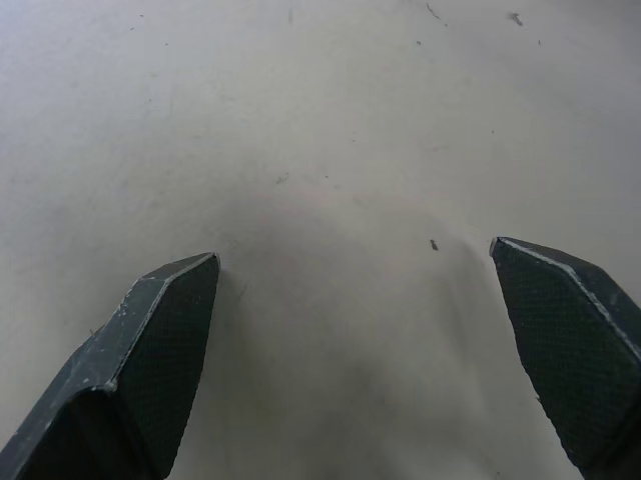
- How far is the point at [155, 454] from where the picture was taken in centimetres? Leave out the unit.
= 6.5
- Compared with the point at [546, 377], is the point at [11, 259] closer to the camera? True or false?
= false
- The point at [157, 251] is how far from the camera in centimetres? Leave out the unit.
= 10.6
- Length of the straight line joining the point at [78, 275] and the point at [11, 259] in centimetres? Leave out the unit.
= 1.7
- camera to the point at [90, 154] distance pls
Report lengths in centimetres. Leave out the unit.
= 11.5
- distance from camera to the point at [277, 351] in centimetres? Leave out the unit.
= 9.9
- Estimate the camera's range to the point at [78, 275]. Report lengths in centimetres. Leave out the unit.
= 10.1
